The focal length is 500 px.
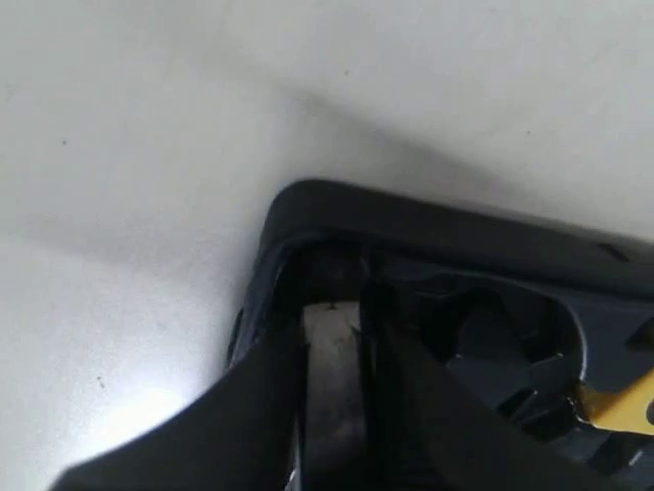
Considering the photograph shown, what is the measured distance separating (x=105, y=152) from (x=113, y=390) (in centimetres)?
10.2

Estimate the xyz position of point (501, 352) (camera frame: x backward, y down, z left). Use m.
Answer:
(-0.165, 0.041, -0.057)

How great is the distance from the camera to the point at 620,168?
160mm

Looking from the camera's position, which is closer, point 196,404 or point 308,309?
point 196,404

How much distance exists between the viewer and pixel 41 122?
0.402ft

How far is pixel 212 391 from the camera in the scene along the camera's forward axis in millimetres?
81

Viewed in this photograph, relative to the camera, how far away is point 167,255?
15.3cm

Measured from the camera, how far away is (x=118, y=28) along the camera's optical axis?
112mm

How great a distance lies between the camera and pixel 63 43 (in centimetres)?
11.3

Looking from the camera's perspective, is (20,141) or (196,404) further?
(20,141)

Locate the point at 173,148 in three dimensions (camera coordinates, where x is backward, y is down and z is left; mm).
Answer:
(-132, -20, 40)

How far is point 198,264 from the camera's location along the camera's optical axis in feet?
0.515

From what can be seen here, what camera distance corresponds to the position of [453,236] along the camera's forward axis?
5.76 inches

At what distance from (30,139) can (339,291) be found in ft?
0.278

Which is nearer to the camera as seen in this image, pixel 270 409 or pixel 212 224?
pixel 270 409

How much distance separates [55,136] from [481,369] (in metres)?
0.141

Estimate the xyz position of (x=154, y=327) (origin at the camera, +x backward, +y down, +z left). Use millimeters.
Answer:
(-173, 35, 58)

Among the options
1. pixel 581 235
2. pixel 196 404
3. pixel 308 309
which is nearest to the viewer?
pixel 196 404

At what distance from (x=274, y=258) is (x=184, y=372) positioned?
0.273 feet

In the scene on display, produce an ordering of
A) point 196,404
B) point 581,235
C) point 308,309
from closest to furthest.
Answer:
1. point 196,404
2. point 308,309
3. point 581,235

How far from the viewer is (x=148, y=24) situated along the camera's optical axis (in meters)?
0.113

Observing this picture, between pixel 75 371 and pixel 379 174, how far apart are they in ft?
0.421
